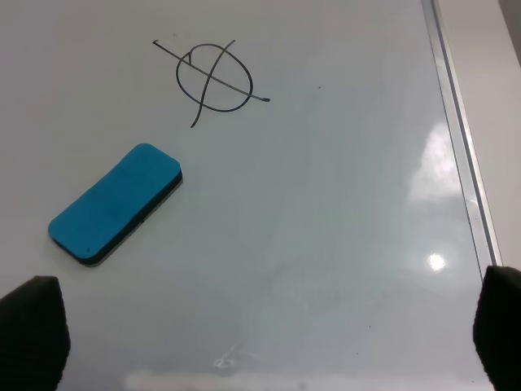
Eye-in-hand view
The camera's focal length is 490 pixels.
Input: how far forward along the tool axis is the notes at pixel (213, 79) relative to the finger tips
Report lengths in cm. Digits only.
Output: 40.5
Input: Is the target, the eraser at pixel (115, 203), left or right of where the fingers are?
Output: left
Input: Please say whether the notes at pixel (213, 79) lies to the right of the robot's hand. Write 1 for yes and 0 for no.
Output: 0
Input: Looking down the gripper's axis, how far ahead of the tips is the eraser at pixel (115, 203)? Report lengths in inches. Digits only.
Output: 10.7
